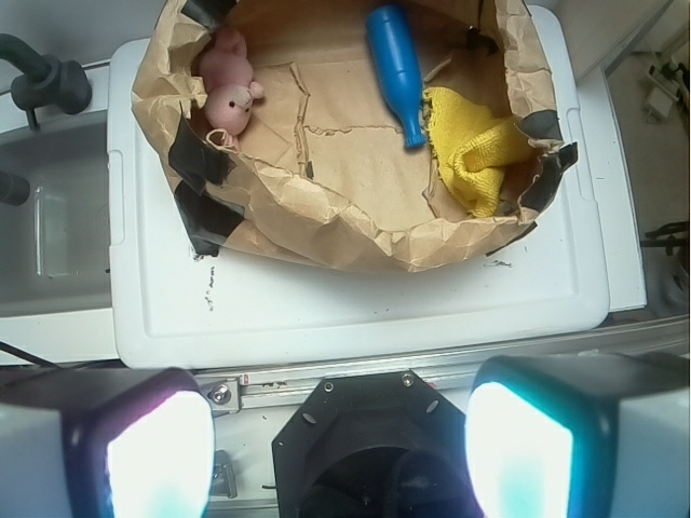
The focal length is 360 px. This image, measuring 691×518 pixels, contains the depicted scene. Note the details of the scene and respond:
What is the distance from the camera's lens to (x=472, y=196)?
0.860 feet

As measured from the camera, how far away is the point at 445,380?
279 mm

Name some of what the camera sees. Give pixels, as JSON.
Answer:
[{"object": "yellow cloth", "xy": [472, 149]}, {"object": "white lid", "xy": [356, 301]}]

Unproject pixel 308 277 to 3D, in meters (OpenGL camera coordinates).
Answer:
(-0.016, -0.011, -0.287)

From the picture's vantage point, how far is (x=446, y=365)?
280 millimetres

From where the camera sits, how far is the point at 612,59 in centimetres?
25.8

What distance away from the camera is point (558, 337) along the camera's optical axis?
28.1cm

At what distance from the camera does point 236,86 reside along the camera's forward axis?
268mm

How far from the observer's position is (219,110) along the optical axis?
26.4cm

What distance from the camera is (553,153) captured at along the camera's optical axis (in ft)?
0.60
